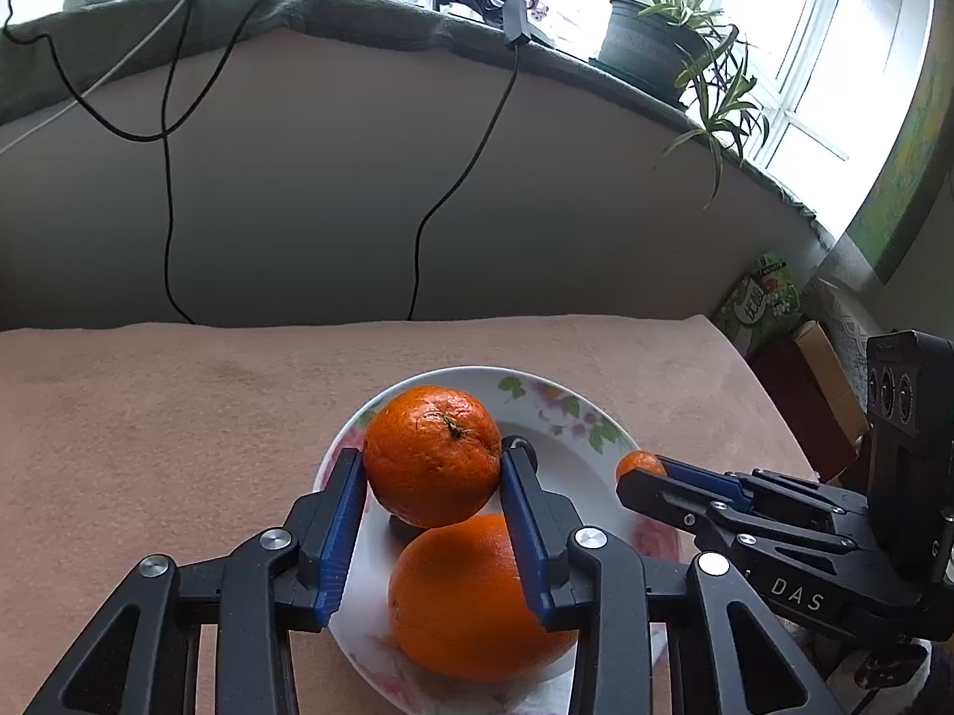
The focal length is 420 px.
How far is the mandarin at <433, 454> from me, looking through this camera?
That's 0.102 m.
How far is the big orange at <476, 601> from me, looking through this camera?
That's 0.108 m.
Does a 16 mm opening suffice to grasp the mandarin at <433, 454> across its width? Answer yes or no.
no
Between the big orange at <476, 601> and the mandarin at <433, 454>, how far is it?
approx 0.050 m
